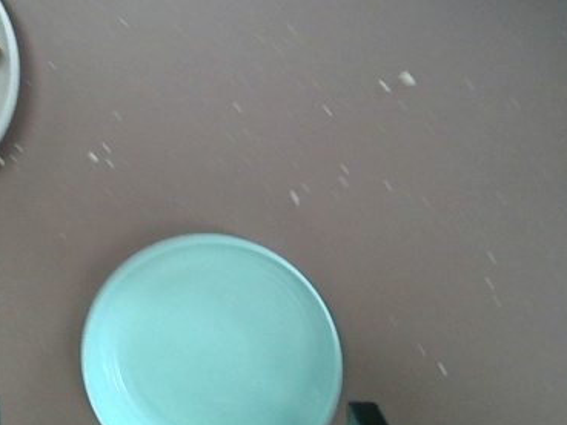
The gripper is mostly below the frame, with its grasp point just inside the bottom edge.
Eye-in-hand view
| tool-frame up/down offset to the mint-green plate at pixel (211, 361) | down: 10.5 centimeters |
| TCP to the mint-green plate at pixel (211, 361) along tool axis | 29.9 centimeters |
